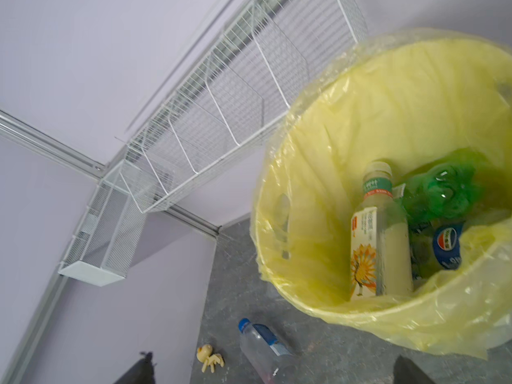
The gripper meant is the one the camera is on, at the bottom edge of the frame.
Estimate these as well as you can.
hand lateral shift for the bin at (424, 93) (millimetres; use signs: + is right) ... 168
end effector to the bin axial (millimetres) ... 264
